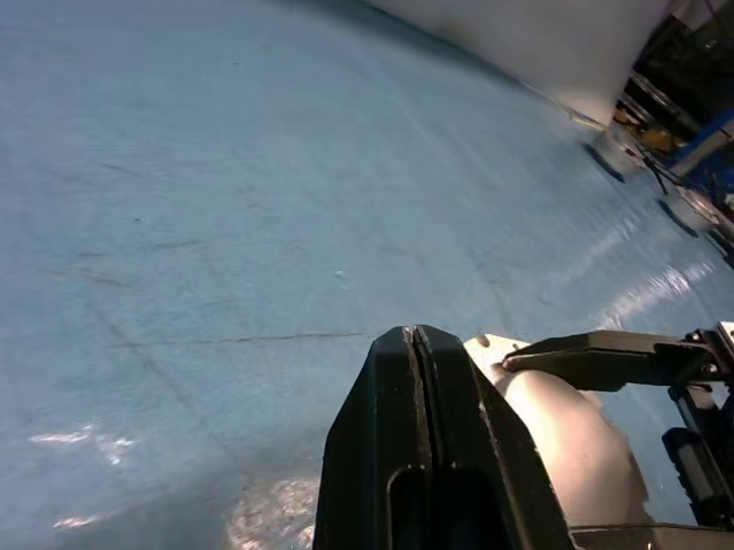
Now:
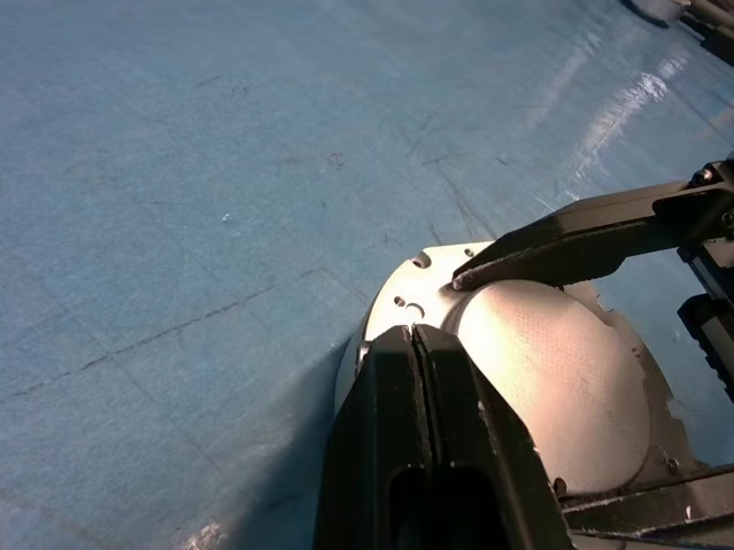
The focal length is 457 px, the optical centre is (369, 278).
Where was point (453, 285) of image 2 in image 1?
[503, 364]
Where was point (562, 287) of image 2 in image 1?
[579, 391]
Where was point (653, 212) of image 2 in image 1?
[653, 350]
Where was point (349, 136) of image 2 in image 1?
[433, 244]
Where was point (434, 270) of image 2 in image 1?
[491, 351]
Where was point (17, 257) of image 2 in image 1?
[209, 254]
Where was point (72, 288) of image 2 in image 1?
[238, 286]
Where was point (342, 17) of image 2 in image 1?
[442, 157]
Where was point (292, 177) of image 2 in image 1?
[389, 260]
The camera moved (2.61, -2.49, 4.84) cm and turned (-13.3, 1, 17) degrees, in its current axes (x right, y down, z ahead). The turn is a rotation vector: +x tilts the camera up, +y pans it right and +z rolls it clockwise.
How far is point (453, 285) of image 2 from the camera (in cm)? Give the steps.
Same point in image 1: (503, 364)
Lens distortion: small
Without the rotation = (503, 364) rotated by (13.3, -1, -17) degrees = (497, 217)
Shift in y = 217 - 285 = -68 px
Pixels from centre = 217 - 278 = -61 px
Depth = (focal length * move down - pixels from centre * move ahead) / shift = (457 * (-2.49) - (-61) * 4.84) / (-68) = (-1137.93 - (-295.24)) / (-68) = -842.69 / (-68) = 12.4 cm
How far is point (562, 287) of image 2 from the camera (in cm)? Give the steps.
Same point in image 1: (579, 391)
Lens distortion: small
Without the rotation = (579, 391) rotated by (13.3, -1, -17) degrees = (574, 221)
Shift in y = 221 - 287 = -66 px
Pixels from centre = 221 - 278 = -57 px
Depth = (focal length * move down - pixels from centre * move ahead) / shift = (457 * (-2.49) - (-57) * 4.84) / (-66) = (-1137.93 - (-275.88)) / (-66) = -862.05 / (-66) = 13.1 cm
